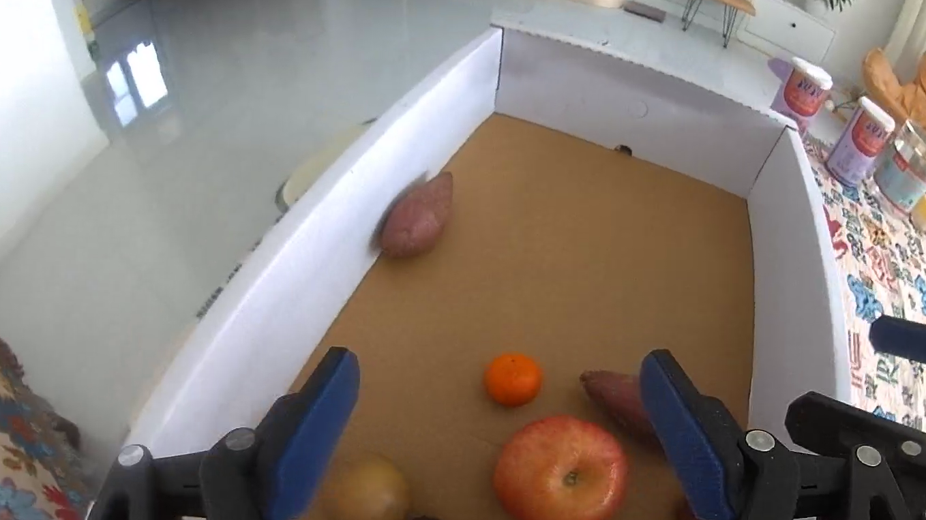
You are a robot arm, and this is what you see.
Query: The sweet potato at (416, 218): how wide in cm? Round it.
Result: 4 cm
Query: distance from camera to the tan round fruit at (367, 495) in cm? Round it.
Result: 17 cm
